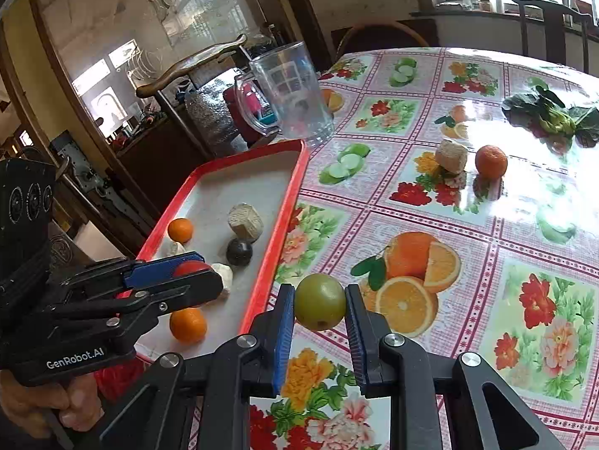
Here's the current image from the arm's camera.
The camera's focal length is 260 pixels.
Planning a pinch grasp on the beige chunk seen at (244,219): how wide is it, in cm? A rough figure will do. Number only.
3
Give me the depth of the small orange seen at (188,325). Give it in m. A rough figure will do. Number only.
0.19
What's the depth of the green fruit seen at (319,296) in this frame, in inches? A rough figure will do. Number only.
4
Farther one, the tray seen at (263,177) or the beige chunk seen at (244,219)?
tray
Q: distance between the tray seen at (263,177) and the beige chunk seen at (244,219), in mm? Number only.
109
